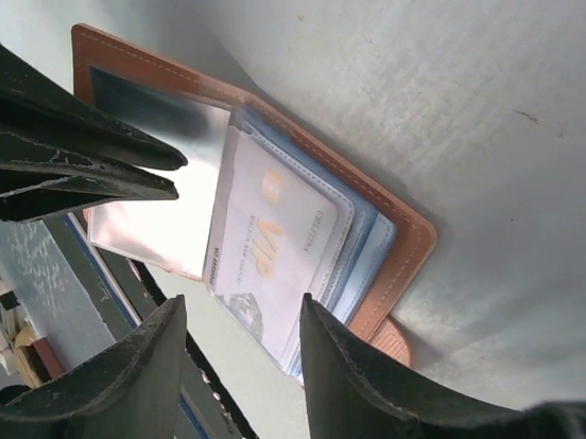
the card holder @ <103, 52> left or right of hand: left
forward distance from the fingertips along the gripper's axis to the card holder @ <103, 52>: 94 millimetres
